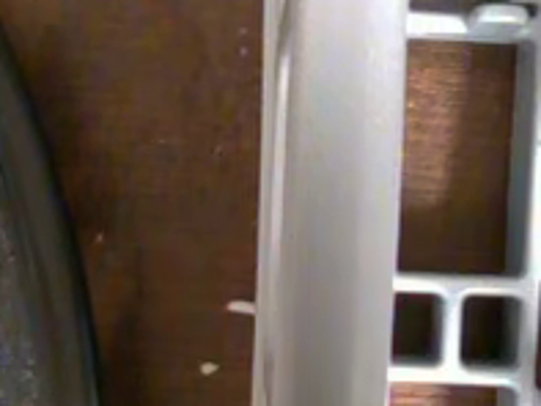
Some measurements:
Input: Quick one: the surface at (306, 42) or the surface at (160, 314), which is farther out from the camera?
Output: the surface at (160, 314)
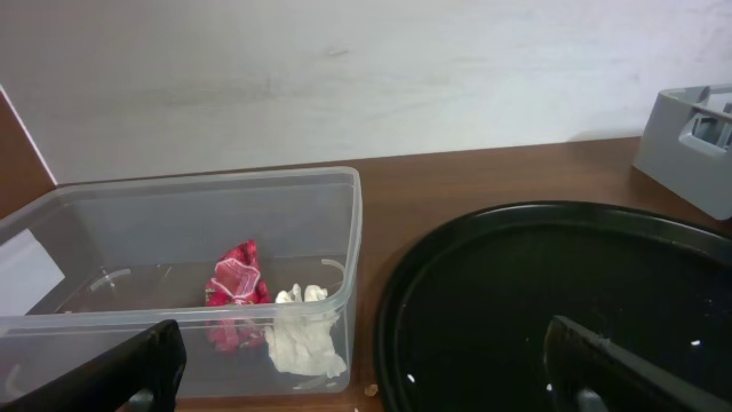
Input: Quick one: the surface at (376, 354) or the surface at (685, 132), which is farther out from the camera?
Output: the surface at (685, 132)
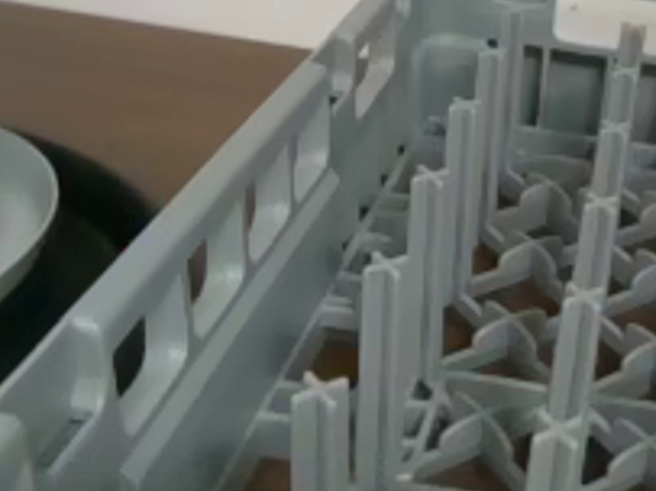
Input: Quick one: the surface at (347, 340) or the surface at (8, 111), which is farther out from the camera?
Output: the surface at (8, 111)
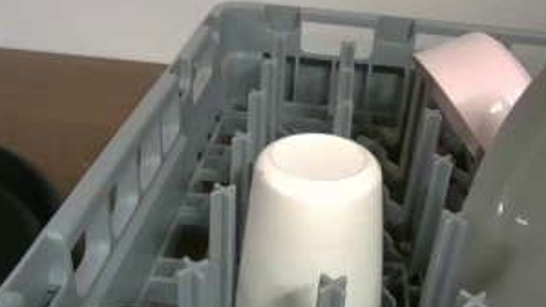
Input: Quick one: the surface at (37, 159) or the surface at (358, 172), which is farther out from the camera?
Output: the surface at (37, 159)
